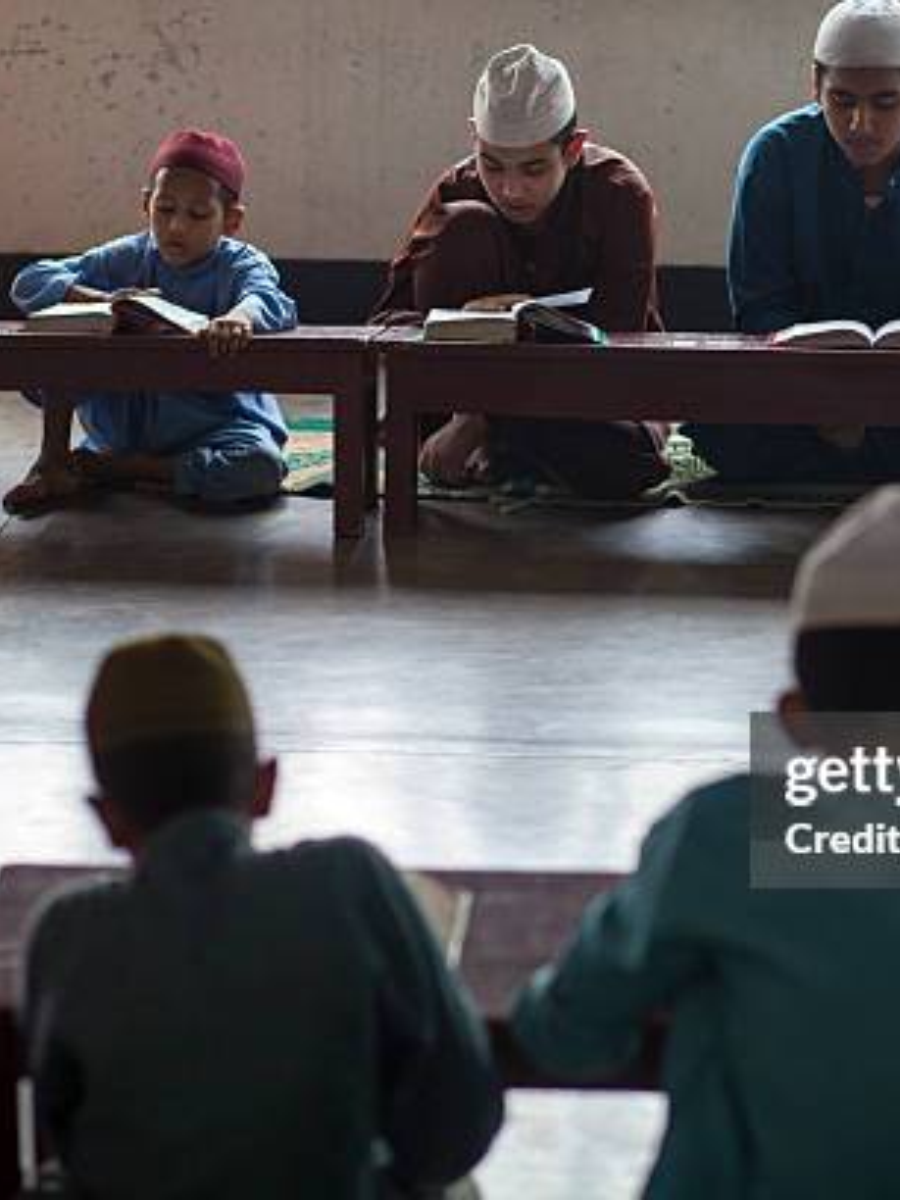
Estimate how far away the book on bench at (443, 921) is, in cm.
455.8
